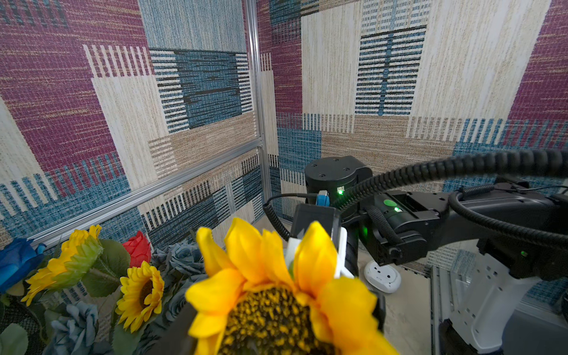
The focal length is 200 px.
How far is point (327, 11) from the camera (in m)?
0.610
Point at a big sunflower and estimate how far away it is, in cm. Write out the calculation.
Pixel: (263, 312)
Endpoints: (191, 286), (364, 286)
Span in the image = 364 - 191 = 173 px
Physical span ≈ 5.9 cm
Distance from the camera = focal length × physical span / span in the image = 200 × 5.9 / 173 = 6.8 cm
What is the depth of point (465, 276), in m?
0.670
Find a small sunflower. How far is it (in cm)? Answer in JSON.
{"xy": [143, 285], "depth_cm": 27.6}
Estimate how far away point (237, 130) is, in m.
0.834
